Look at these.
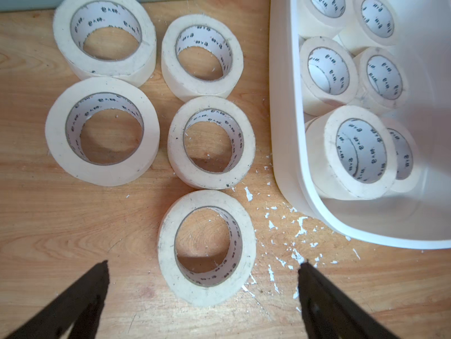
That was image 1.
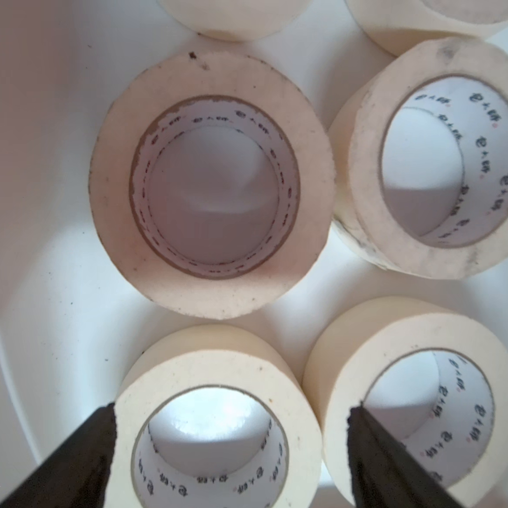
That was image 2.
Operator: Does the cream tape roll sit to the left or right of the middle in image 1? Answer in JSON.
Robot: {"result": "left"}
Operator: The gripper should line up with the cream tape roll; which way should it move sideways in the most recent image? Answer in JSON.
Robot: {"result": "right"}
